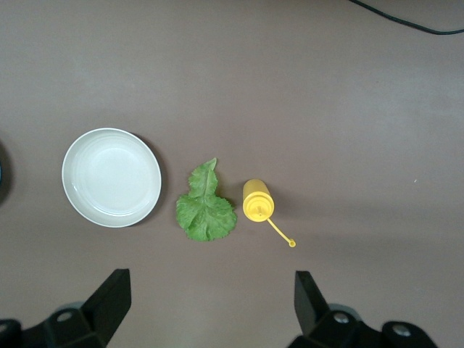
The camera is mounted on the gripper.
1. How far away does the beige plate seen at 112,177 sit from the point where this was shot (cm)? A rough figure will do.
Around 57 cm.
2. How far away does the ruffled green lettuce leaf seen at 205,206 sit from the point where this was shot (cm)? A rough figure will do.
Around 56 cm.
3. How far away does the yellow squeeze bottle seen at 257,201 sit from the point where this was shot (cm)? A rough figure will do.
Around 42 cm.
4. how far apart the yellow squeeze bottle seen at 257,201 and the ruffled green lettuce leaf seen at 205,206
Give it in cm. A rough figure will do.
Around 17 cm.
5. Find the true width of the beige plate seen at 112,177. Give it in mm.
Around 198 mm.
